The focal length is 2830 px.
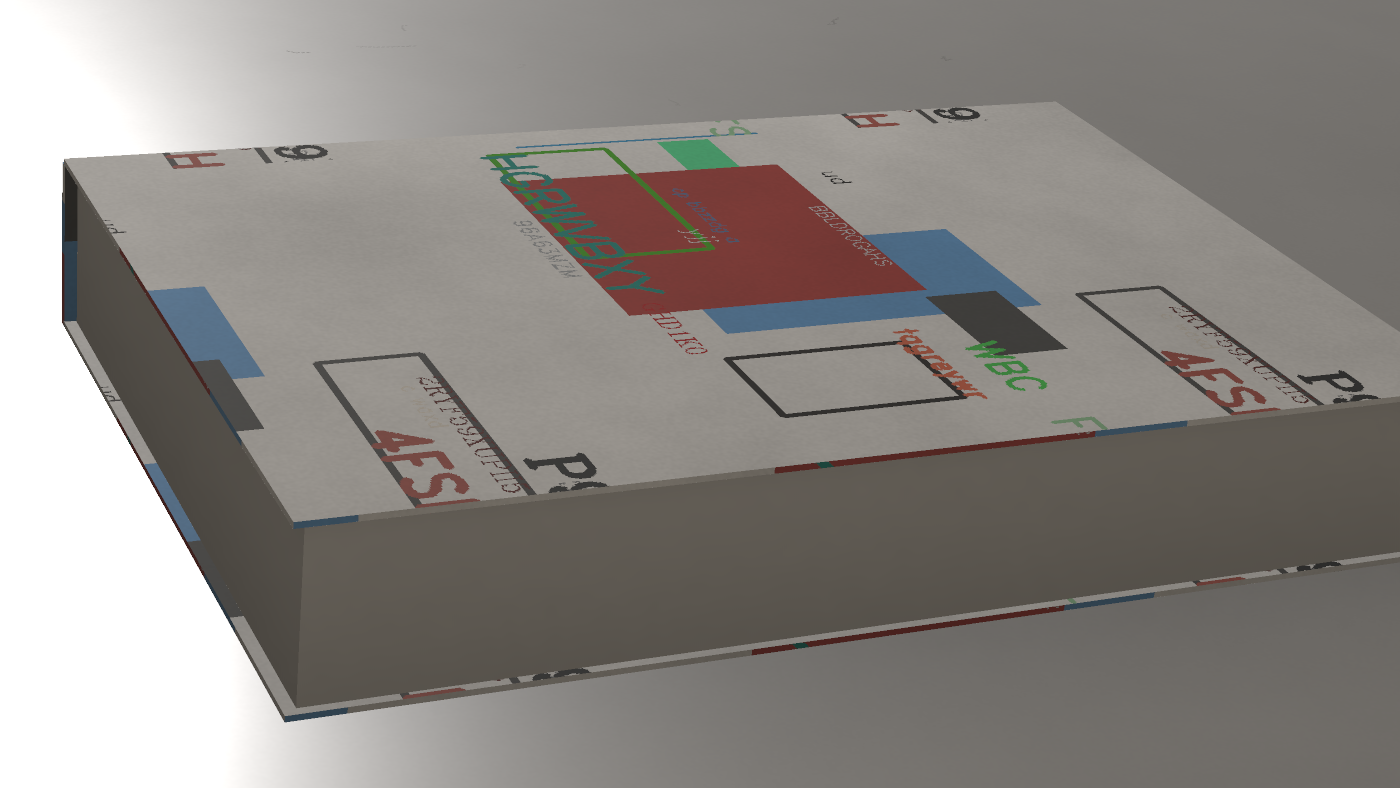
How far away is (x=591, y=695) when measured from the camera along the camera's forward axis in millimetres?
390

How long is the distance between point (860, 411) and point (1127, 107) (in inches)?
9.99

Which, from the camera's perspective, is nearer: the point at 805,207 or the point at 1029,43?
the point at 805,207

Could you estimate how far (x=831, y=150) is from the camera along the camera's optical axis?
510 mm

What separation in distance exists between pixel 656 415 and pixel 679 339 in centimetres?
2.7

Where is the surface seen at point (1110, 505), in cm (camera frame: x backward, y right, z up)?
(-42.2, 6.1, -1.7)

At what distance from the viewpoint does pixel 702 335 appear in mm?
430

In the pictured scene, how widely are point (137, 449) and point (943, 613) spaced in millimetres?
128

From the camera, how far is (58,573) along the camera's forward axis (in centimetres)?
40.6

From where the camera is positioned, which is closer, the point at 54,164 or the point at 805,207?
the point at 805,207

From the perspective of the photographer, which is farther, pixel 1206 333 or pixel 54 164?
pixel 54 164

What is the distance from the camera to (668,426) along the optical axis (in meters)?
0.400

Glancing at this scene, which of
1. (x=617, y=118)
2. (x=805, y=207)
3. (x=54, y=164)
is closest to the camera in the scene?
(x=805, y=207)

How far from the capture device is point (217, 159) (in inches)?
18.71

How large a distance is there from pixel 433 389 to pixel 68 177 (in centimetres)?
10.1

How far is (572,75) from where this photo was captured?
24.62 inches

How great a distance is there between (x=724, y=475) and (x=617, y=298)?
0.194ft

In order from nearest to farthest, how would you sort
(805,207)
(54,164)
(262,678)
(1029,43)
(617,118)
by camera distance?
(262,678), (805,207), (54,164), (617,118), (1029,43)

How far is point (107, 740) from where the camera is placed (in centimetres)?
36.8

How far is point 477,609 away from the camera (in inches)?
15.08

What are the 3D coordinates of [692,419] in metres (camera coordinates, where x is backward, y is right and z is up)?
(-0.403, -0.001, -0.004)

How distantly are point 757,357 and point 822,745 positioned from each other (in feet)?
0.220

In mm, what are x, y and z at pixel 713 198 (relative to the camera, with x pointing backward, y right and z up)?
(-482, 2, 33)
